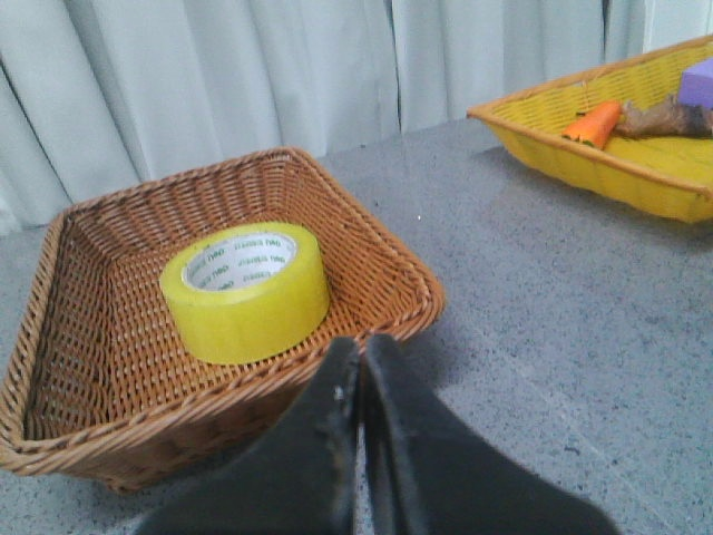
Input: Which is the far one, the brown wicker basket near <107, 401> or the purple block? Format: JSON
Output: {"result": "purple block"}
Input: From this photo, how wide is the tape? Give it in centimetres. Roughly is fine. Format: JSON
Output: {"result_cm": 10}
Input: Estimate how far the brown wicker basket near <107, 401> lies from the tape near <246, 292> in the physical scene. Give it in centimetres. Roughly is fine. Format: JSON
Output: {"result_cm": 11}
